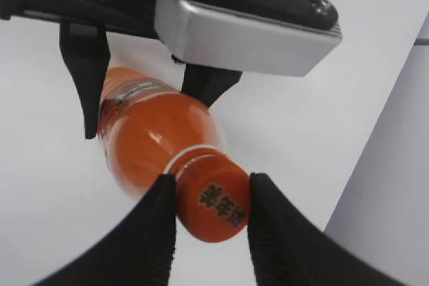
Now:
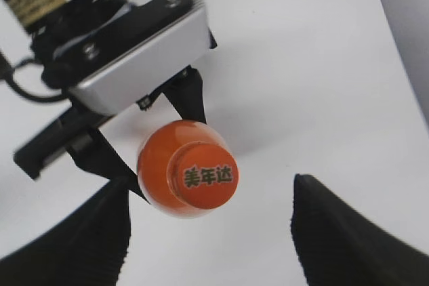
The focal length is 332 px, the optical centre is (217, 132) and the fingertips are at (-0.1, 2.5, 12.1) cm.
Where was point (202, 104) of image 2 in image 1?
[216, 98]
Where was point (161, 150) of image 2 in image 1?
[170, 121]
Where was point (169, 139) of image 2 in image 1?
[181, 114]
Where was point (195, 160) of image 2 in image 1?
[227, 182]
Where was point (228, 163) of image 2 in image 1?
[247, 206]
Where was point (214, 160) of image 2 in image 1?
[240, 198]
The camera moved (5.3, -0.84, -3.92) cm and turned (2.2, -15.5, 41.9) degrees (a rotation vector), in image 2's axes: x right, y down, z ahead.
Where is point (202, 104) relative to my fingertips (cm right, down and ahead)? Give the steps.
Match in image 1: (216, 98)
Lens distortion: small
Corrected for the turn = (216, 98) rotated by (-2.2, 15.5, -41.9) degrees = (281, 87)
Disparity in x = 281 - 202 = 79 px
Pixels from centre = 281 - 217 = 64 px
Depth = (focal length · move right - pixels from centre · move ahead) / disparity = (332 · 5.3 - 64 · (-3.92)) / 79 = (1759.6 - (-250.88)) / 79 = 2010.48 / 79 = 25.4 cm
Right of the camera = (x - centre x) · depth / focal length = (202 - 217) · 25.4 / 332 = -1.1 cm
Down from the camera = (y - centre y) · depth / focal length = (104 - 132) · 25.4 / 332 = -2.1 cm
From the fingertips = (right, down, depth) - fingertips = (-1.1, -2.1, 25.4) - (-0.1, 2.5, 12.1) = (-1.0, -4.6, 13.3) cm
Would the fingertips close on that exact spot? no
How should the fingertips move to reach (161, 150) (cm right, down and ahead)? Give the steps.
Match in image 1: (170, 121)
Lens distortion: small
Corrected for the turn = (170, 121) rotated by (-2.2, 15.5, -41.9) degrees = (262, 135)
Disparity in x = 262 - 161 = 101 px
Pixels from centre = 262 - 217 = 45 px
Depth = (focal length · move right - pixels from centre · move ahead) / disparity = (332 · 5.3 - 45 · (-3.92)) / 101 = (1759.6 - (-176.4)) / 101 = 1936 / 101 = 19.2 cm
Right of the camera = (x - centre x) · depth / focal length = (161 - 217) · 19.2 / 332 = -3.2 cm
Down from the camera = (y - centre y) · depth / focal length = (150 - 132) · 19.2 / 332 = 1.0 cm
From the fingertips = (right, down, depth) - fingertips = (-3.2, 1.0, 19.2) - (-0.1, 2.5, 12.1) = (-3.1, -1.5, 7.1) cm
Would the fingertips close on that exact spot? no
